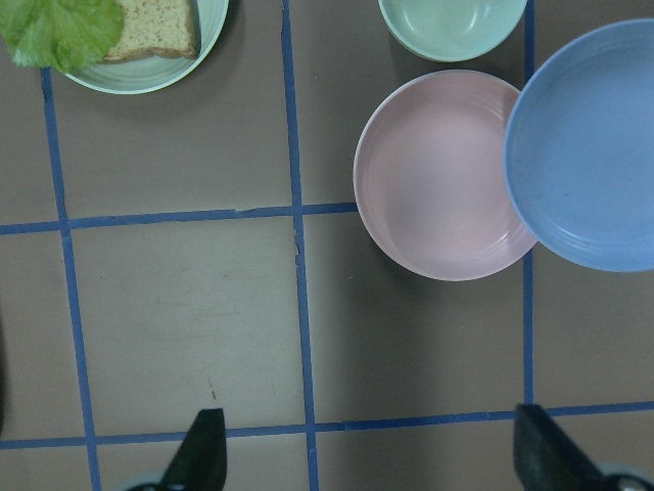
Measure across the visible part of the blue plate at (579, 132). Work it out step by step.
Physical size ≈ 17.2 cm
Opposite edges: (579, 38), (579, 263)
Size in the image = 263 - 38 = 225 px
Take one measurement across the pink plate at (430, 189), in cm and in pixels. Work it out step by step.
Physical size ≈ 20.2 cm
Opposite edges: (429, 74), (452, 280)
Size in the image = √((452 - 429)² + (280 - 74)²) = 207 px
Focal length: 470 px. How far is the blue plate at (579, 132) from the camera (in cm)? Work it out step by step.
Distance = focal length · physical size / size in the image = 470 · 17.2 / 225 = 35.9 cm
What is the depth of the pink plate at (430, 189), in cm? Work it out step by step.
Distance = focal length · physical size / size in the image = 470 · 20.2 / 207 = 45.9 cm
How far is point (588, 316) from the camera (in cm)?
51.2
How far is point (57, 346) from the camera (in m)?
0.51
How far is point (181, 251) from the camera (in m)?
0.49
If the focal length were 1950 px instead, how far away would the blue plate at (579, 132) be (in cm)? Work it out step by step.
Distance = focal length · physical size / size in the image = 1950 · 17.2 / 225 = 149.1 cm
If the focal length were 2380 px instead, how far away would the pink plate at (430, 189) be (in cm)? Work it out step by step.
Distance = focal length · physical size / size in the image = 2380 · 20.2 / 207 = 232.3 cm
